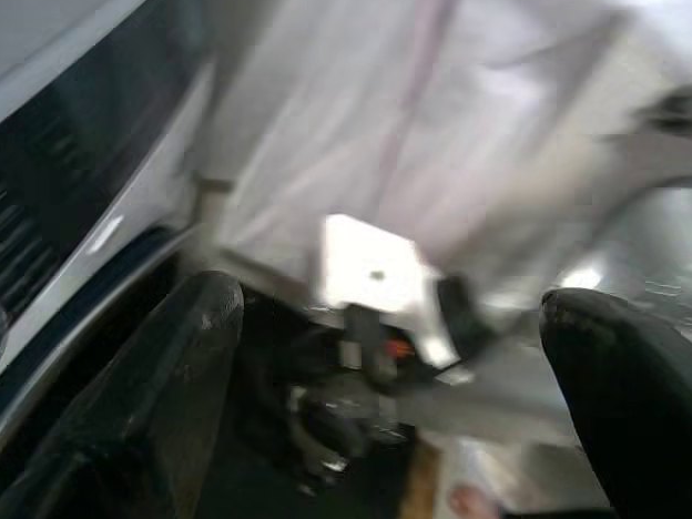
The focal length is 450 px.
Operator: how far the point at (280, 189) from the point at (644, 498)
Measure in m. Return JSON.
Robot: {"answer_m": 0.485}
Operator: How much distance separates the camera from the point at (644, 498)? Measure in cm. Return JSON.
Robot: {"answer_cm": 7.0}
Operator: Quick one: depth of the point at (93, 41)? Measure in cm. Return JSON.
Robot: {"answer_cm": 23.9}
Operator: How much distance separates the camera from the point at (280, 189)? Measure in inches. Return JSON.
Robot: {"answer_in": 20.6}
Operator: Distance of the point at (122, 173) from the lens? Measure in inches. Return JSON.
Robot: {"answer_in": 13.1}
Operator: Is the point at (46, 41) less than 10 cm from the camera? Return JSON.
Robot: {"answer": false}
